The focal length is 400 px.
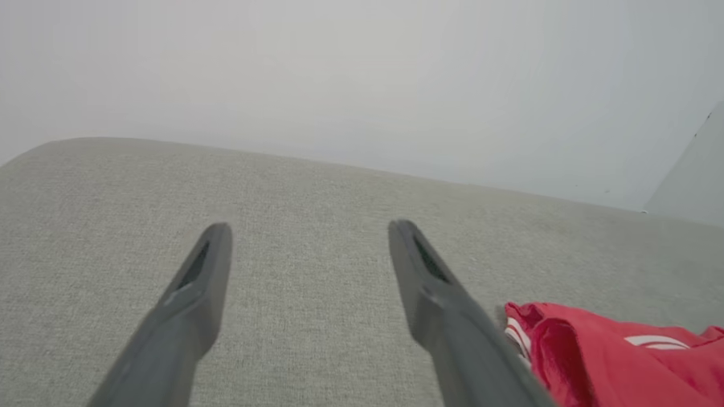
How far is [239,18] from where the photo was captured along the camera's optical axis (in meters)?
0.519

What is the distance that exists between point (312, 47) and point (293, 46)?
2.7 cm

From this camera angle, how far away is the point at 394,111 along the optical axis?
0.640 m

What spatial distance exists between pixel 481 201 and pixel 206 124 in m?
0.426

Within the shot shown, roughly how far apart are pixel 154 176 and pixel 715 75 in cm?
88.1

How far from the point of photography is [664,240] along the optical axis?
18.44 inches

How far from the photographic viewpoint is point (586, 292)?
1.160 ft

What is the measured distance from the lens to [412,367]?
26.0 cm

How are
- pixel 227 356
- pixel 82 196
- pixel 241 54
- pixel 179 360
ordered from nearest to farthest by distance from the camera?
pixel 179 360 < pixel 227 356 < pixel 82 196 < pixel 241 54

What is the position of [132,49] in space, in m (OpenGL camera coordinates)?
(-0.334, 0.224, -0.517)

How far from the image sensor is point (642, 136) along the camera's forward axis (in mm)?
745

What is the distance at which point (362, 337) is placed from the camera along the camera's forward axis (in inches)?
10.64

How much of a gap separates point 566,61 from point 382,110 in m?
0.296

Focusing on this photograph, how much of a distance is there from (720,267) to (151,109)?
74.4 centimetres

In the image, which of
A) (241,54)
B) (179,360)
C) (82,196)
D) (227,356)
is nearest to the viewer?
(179,360)

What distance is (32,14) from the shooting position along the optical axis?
0.464 m

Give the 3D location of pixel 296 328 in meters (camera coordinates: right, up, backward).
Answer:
(-0.044, -0.083, -0.264)

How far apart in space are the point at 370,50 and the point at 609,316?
17.20 inches

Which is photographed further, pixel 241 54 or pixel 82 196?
pixel 241 54

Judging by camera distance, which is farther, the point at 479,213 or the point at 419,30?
the point at 419,30

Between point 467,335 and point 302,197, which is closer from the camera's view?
point 467,335

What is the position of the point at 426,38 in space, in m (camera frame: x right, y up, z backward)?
(0.094, 0.245, -0.581)

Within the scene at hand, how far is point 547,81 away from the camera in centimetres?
65.3
